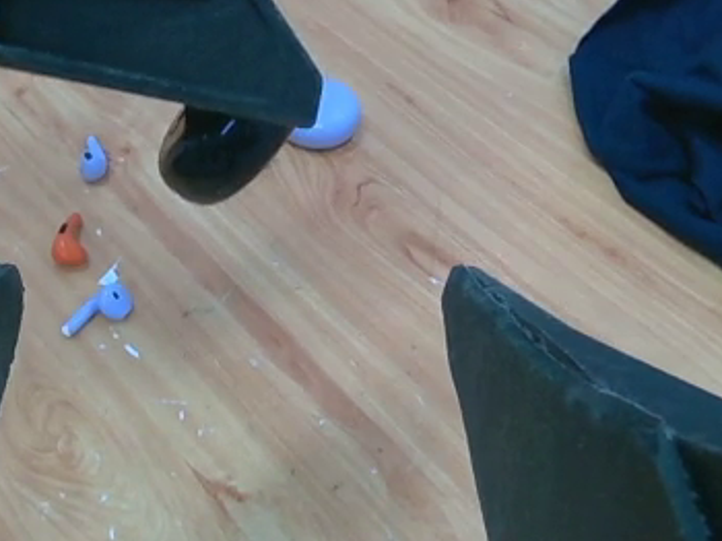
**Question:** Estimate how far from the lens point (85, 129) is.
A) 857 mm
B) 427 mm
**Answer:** B

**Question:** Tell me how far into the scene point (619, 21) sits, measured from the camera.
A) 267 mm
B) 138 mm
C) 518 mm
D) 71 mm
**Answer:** C

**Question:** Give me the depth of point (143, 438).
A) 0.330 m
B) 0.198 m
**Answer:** A

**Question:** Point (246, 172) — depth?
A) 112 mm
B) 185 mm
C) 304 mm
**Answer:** B

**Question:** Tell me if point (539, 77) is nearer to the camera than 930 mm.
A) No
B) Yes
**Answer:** B

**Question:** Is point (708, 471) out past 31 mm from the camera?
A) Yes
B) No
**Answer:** A

